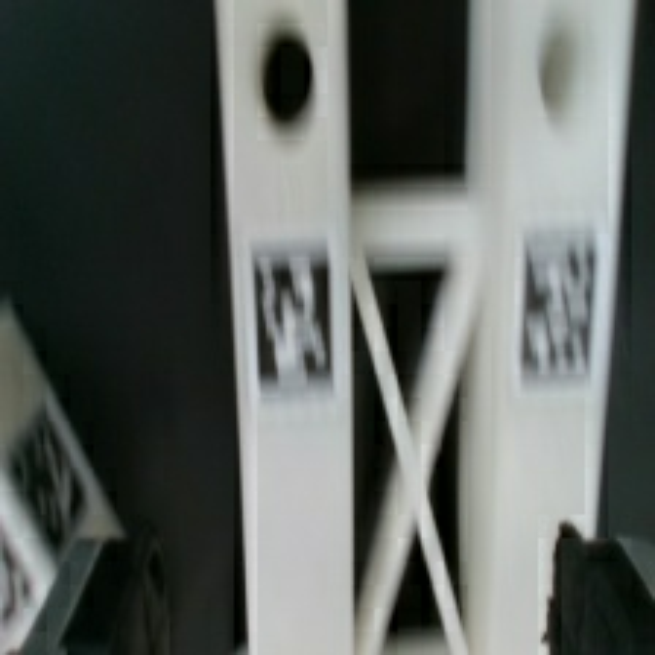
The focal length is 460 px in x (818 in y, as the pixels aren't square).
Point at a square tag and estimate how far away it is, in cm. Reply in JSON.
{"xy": [290, 290], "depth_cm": 11.7}
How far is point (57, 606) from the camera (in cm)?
6.8
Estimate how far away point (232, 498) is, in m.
0.158
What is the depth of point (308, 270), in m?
0.117
